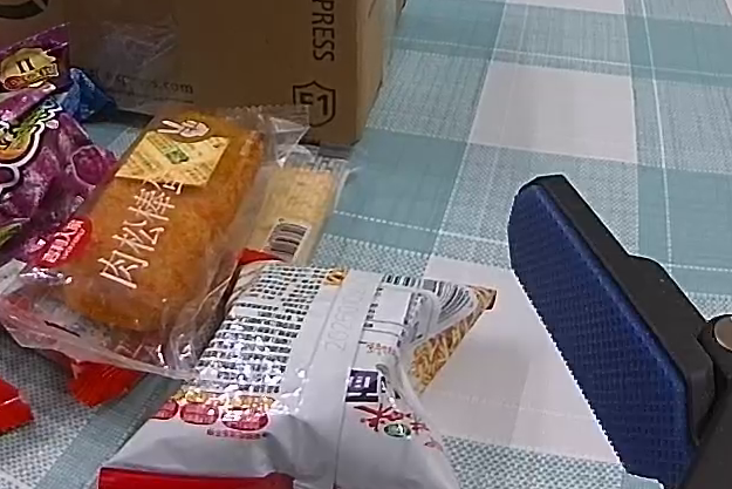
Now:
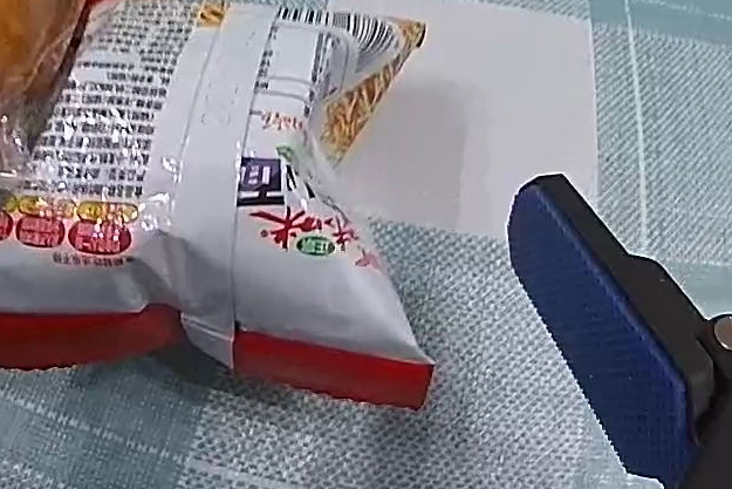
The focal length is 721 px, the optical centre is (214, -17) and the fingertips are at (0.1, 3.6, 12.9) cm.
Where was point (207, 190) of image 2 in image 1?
[325, 390]
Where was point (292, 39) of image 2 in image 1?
[392, 296]
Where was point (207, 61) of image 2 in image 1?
[331, 309]
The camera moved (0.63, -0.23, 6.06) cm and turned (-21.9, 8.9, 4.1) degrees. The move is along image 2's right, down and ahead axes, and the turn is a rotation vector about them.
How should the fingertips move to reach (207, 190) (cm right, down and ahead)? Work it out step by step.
Match in image 1: (325, 390)
Lens distortion: too large to triangulate
Estimated depth ≈ 11.6 cm
Right of the camera = (x − centre x) × depth / focal length = (207 − 214) × 11.6 / 721 = -0.1 cm
Down from the camera = (y − centre y) × depth / focal length = (190 − (-17)) × 11.6 / 721 = 3.3 cm
From the fingertips = (right, down, depth) − fingertips = (-0.1, 3.3, 11.6) − (0.1, 3.6, 12.9) = (-0.2, -0.3, -1.3) cm
Would the fingertips close on that exact spot? yes
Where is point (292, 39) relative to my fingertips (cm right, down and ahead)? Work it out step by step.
Match in image 1: (392, 296)
Lens distortion: too large to triangulate
Estimated depth ≈ 14.4 cm
Right of the camera = (x − centre x) × depth / focal length = (292 − 214) × 14.4 / 721 = 1.6 cm
Down from the camera = (y − centre y) × depth / focal length = (39 − (-17)) × 14.4 / 721 = 1.1 cm
From the fingertips = (right, down, depth) − fingertips = (1.6, 1.1, 14.4) − (0.1, 3.6, 12.9) = (1.5, -2.5, 1.5) cm
Would the fingertips close on that exact spot? no
